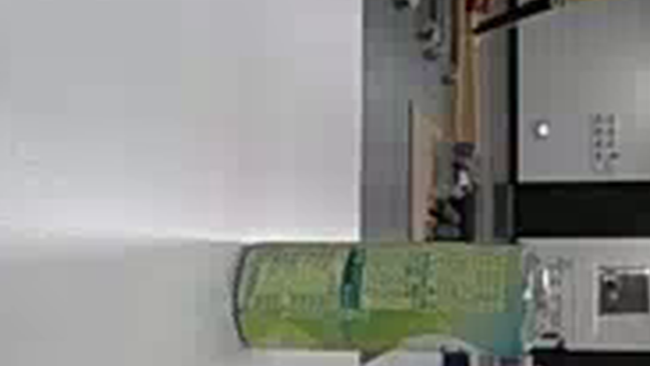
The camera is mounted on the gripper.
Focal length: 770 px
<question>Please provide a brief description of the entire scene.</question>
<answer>A green container with printed markings appears lengthwise across the lower part of a blurry image that seems to be turned on its side. A plain, pale surface fills the left side. Grey panels, dark gaps and assorted small items are visible on the right.</answer>
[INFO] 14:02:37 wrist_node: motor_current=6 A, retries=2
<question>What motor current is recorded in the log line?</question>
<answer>The recorded motor current is 6 A.</answer>
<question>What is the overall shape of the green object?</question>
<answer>The green object is roughly cylindrical.</answer>
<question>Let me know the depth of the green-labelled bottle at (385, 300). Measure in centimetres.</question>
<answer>Roughly 37.2 cm.</answer>
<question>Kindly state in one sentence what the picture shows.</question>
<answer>The picture shows a green printed container against a pale surface, with grey panels and small cluttered items in the background.</answer>
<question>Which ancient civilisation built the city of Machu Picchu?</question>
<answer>The Inca civilisation</answer>
